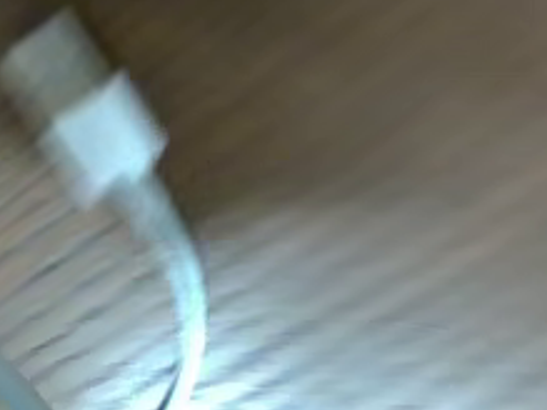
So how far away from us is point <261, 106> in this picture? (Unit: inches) 5.2
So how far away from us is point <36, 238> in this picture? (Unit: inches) 5.3
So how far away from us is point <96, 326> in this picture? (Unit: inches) 5.5
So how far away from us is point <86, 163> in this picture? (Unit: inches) 5.2
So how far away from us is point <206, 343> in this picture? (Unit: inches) 5.6
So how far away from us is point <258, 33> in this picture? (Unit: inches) 5.1
